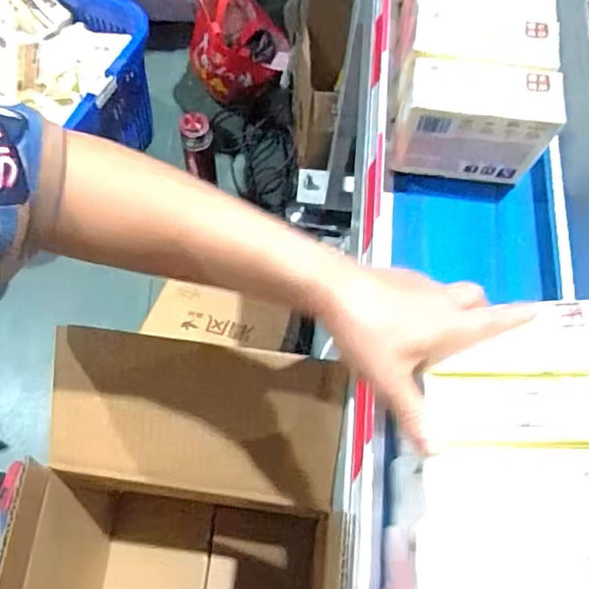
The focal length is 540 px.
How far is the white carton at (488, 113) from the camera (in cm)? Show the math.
Endpoints: (393, 120), (566, 120)
Real size ≈ 14.9 cm
Size in pixels = 566 − 393 = 173 px
Depth = focal length × real size ÷ size in pixels = 540 × 14.9 ÷ 173 = 46.5 cm
